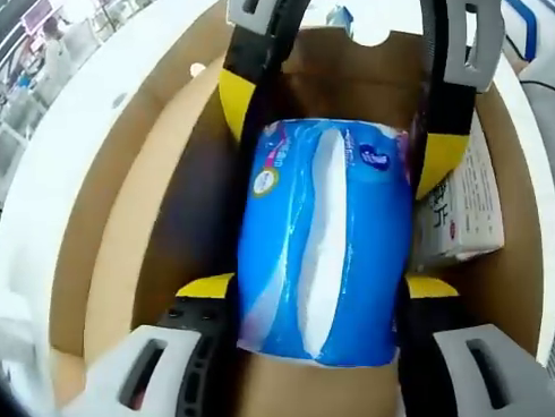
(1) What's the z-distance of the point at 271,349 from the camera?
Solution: The distance from the camera to the point at 271,349 comes out to 9.5 centimetres.
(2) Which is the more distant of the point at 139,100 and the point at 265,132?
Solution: For the point at 139,100 versus the point at 265,132, the deeper object is the point at 139,100.
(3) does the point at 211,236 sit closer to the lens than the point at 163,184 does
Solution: no
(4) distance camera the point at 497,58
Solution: The camera sees the point at 497,58 at a depth of 4.6 centimetres.
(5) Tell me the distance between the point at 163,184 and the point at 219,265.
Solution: The segment joining the point at 163,184 and the point at 219,265 has a length of 5.6 centimetres.
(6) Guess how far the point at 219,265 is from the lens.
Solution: The camera is separated from the point at 219,265 by 13.1 centimetres.
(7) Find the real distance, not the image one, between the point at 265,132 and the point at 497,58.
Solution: The Euclidean distance from the point at 265,132 to the point at 497,58 measures 12.4 centimetres.
